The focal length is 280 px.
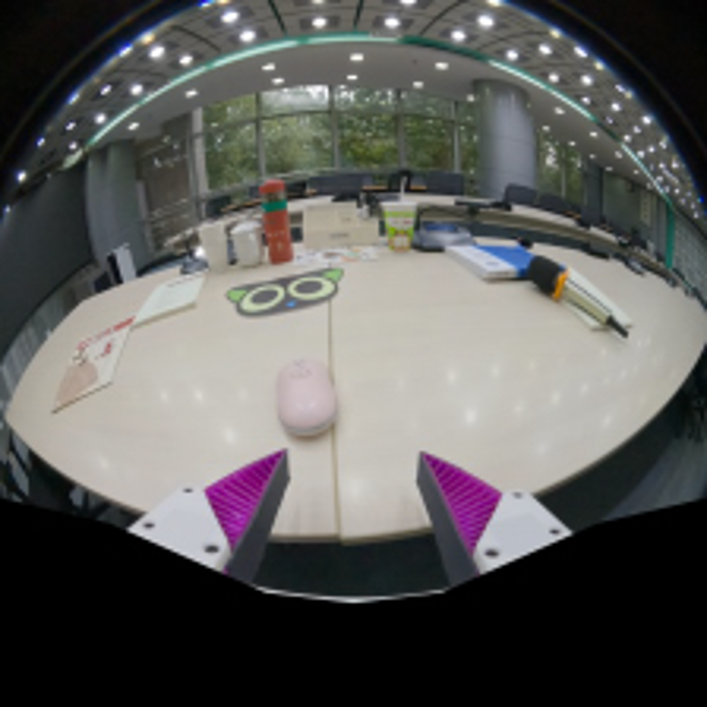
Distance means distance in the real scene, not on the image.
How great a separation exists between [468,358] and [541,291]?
0.342 metres

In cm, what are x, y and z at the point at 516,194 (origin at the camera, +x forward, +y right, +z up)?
(272.8, 215.5, 210.8)

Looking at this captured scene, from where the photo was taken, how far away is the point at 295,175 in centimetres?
424.3

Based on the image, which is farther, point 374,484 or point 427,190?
point 427,190

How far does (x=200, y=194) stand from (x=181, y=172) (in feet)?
2.259

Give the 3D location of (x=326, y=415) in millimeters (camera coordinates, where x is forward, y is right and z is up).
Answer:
(241, -24, -56)

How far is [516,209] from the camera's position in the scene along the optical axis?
183.7cm

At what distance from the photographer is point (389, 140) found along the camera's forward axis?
13.556 ft

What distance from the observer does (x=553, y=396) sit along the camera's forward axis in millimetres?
260

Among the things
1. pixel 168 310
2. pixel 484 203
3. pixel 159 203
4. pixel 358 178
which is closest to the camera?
pixel 168 310

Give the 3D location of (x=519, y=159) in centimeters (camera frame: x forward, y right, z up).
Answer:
(270.1, 244.0, 285.3)

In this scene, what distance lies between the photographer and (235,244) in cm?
62.5

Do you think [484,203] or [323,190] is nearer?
[484,203]

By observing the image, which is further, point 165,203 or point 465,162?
point 465,162

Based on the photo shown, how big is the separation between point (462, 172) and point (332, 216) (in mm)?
5681

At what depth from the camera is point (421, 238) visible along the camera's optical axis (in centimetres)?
69.0

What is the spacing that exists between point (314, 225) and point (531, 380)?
70.9 cm

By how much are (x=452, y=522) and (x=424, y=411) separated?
0.179 metres

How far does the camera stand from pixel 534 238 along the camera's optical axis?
7.934ft

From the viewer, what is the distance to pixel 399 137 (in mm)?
4094

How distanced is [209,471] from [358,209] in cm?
78.9

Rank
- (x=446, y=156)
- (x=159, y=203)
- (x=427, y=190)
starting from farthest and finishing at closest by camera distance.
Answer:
(x=446, y=156) > (x=159, y=203) > (x=427, y=190)

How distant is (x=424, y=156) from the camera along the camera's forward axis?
438.9 centimetres
